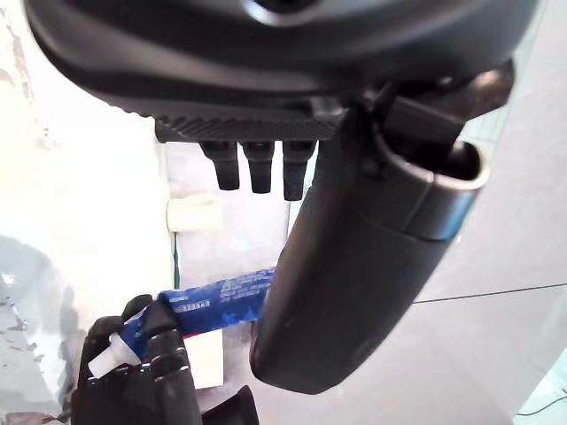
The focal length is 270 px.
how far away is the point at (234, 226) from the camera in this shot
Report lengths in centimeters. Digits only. 71.3
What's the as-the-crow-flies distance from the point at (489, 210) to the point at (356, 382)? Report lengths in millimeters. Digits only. 782
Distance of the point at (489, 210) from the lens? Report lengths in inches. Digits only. 36.0
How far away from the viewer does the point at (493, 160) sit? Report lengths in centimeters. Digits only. 84.0
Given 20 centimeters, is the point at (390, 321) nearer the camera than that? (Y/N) Y
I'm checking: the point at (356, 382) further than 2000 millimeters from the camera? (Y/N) N
